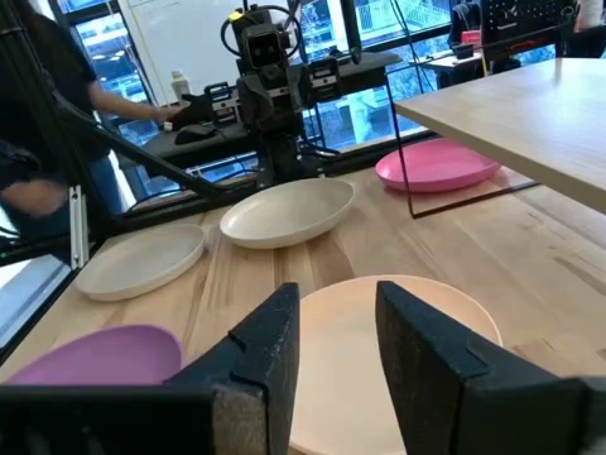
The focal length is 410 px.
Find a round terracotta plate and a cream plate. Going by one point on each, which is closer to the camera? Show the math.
Round terracotta plate: pixel (345, 418), depth ≈ 28.0 cm
Cream plate: pixel (288, 214), depth ≈ 64.0 cm
Depths: 28.0 < 64.0
Closer to the camera: round terracotta plate
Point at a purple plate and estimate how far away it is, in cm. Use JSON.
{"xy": [129, 354], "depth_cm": 40.4}
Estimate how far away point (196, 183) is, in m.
0.750
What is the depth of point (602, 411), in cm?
3.7
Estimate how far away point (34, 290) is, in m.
2.845
